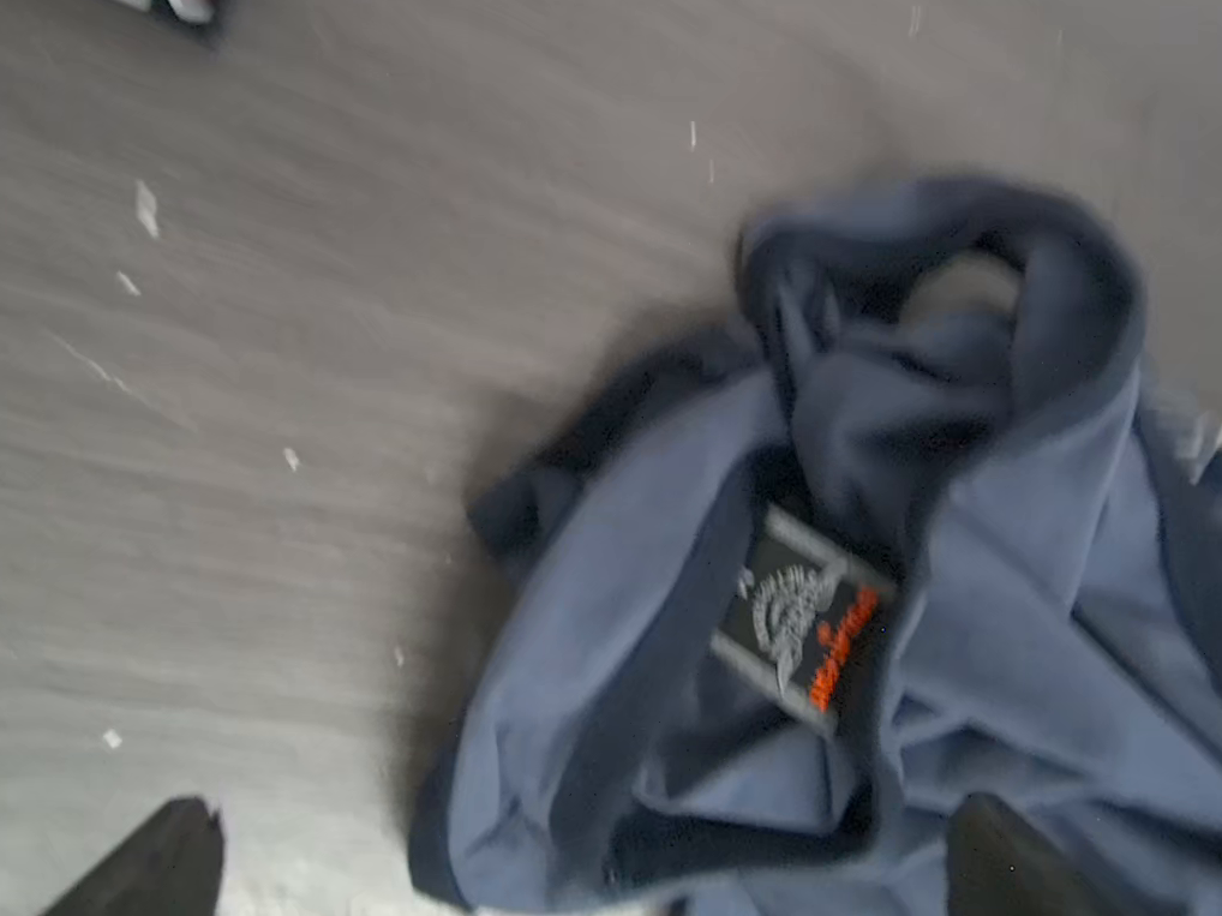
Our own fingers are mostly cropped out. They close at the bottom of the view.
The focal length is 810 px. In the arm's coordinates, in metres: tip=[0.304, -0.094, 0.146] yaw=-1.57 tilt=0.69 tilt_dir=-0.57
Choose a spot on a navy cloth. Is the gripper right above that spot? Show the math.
Navy cloth: pixel (1092, 676)
Where the gripper would land: (354, 647)
Offset right in the picture ≈ 0.149 m
Offset up in the picture ≈ -0.002 m
Picture right, in the arm's axes = (cos(yaw), sin(yaw)) = (cos(-1.57), sin(-1.57)) = (0.001, -1.000)
Picture up, in the arm's axes = (-sin(yaw), cos(yaw)) = (1.000, 0.001)
Move = offset right × picture right + offset up × picture up = 0.149 × (0.001, -1.000) + (-0.002) × (1.000, 0.001) = (-0.002, -0.149) m
New position = tip + move = (0.304, -0.094) + (-0.002, -0.149) = (0.302, -0.243) m
Length of the move = √((-0.002)² + (-0.149)²) = 0.149 m
Lined up (within 0.02 m)? 0.149 ≥ 0.02, so no
